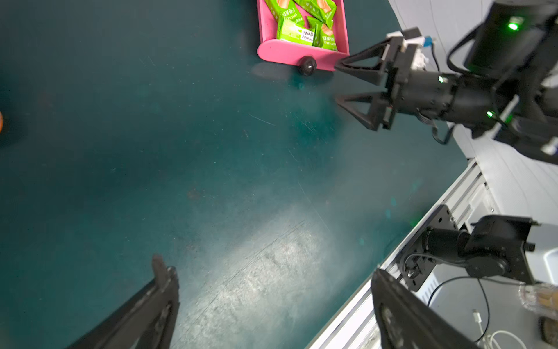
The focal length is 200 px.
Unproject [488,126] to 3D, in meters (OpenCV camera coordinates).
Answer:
(0.247, -0.046, 0.226)

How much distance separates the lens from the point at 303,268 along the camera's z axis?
0.299 meters

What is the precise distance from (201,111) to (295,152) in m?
0.155

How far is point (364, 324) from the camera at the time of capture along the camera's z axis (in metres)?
0.323

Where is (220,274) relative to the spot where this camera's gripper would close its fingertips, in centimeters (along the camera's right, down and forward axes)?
(-7.2, 7.8, 15.8)

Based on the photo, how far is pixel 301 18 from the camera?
13.47 inches

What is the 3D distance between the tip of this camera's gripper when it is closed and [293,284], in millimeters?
223

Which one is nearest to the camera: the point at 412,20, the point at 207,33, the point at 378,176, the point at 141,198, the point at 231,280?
the point at 141,198

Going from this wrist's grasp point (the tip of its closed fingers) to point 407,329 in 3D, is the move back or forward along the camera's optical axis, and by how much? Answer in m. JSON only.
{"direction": "back", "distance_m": 0.020}

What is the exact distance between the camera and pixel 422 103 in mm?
247

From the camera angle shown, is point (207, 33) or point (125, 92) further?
point (207, 33)

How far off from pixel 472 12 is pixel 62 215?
0.788 meters

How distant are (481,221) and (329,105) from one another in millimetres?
312

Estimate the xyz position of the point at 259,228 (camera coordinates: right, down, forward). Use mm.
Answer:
(-24, 81, 282)

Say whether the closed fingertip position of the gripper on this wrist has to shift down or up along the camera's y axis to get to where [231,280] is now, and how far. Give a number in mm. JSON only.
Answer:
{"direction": "down", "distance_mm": 87}

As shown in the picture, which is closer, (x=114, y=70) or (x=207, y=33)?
(x=114, y=70)

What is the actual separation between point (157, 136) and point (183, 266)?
156 mm

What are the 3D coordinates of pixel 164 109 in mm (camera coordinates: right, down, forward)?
(-148, -74, 261)

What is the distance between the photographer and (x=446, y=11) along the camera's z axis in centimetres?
46.0

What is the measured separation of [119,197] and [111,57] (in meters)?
0.167

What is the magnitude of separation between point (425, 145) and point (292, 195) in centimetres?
37.1

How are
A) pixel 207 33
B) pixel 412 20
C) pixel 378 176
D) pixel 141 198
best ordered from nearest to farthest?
1. pixel 141 198
2. pixel 207 33
3. pixel 378 176
4. pixel 412 20

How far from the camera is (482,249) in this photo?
30.3cm

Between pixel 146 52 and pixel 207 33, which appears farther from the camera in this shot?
pixel 207 33

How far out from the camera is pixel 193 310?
23.6 cm

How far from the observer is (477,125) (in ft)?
0.762

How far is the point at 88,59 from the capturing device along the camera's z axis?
0.238 metres
